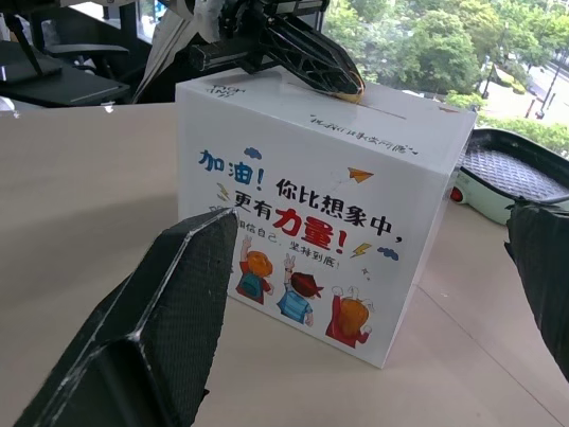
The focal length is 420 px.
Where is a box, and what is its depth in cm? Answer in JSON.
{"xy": [337, 185], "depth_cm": 23.5}
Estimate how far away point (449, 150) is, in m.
0.23
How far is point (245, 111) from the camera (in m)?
0.25
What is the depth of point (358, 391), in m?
0.26
